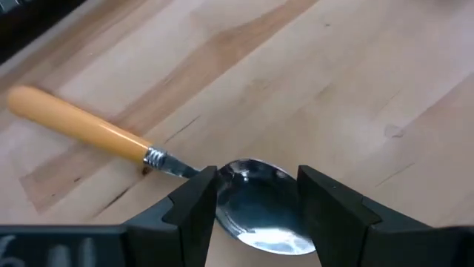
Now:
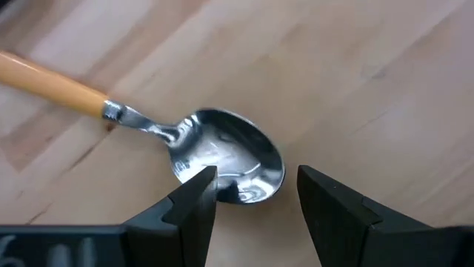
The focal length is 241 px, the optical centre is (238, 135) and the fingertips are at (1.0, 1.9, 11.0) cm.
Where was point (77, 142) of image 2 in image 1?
[109, 184]
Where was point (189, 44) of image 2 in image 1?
[226, 95]
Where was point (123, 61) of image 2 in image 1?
[159, 108]
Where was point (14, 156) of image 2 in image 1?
[37, 195]
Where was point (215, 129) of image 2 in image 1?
[251, 182]
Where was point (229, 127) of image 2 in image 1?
[265, 179]
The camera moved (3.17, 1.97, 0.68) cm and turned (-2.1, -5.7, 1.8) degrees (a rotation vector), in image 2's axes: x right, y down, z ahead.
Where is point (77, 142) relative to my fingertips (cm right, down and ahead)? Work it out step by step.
Same point in image 1: (109, 184)
Lens distortion: small
Without the rotation = (109, 184) rotated by (2.1, 5.7, -1.8) degrees = (140, 176)
Disparity in x = 140 - 77 = 63 px
Pixels from centre = 140 - 238 = -98 px
Depth = (focal length * move right - pixels from centre * move ahead) / disparity = (241 * 3.17 - (-98) * 0.68) / 63 = (763.97 - (-66.64)) / 63 = 830.61 / 63 = 13.2 cm
Right of the camera = (x - centre x) * depth / focal length = (77 - 238) * 13.2 / 241 = -8.8 cm
Down from the camera = (y - centre y) * depth / focal length = (142 - 135) * 13.2 / 241 = 0.4 cm
From the fingertips = (right, down, depth) - fingertips = (-8.8, 0.4, 13.2) - (1.0, 1.9, 11.0) = (-9.8, -1.5, 2.2) cm
Would the fingertips close on that exact spot? no
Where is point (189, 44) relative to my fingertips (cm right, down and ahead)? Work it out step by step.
Same point in image 1: (226, 95)
Lens distortion: small
Without the rotation = (226, 95) rotated by (2.1, 5.7, -1.8) degrees = (249, 86)
Disparity in x = 249 - 189 = 60 px
Pixels from centre = 249 - 238 = 11 px
Depth = (focal length * move right - pixels from centre * move ahead) / disparity = (241 * 3.17 - 11 * 0.68) / 60 = (763.97 - 7.48) / 60 = 756.49 / 60 = 12.6 cm
Right of the camera = (x - centre x) * depth / focal length = (189 - 238) * 12.6 / 241 = -2.6 cm
Down from the camera = (y - centre y) * depth / focal length = (44 - 135) * 12.6 / 241 = -4.8 cm
From the fingertips = (right, down, depth) - fingertips = (-2.6, -4.8, 12.6) - (1.0, 1.9, 11.0) = (-3.6, -6.7, 1.6) cm
Would the fingertips close on that exact spot? no
